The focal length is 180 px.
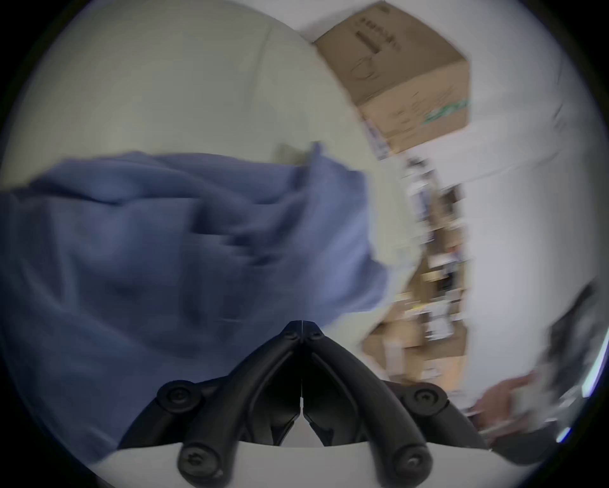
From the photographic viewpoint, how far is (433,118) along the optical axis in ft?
1.461

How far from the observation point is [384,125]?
0.510 meters

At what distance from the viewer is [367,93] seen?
1.444 ft
